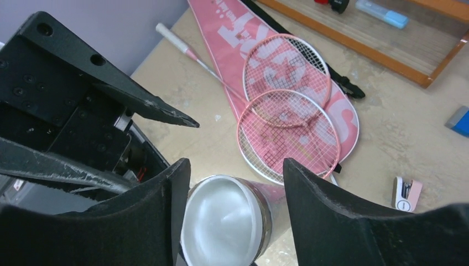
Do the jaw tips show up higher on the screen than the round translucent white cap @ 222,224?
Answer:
yes
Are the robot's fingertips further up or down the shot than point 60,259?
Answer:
up
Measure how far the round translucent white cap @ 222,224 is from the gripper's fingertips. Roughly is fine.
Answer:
5 cm
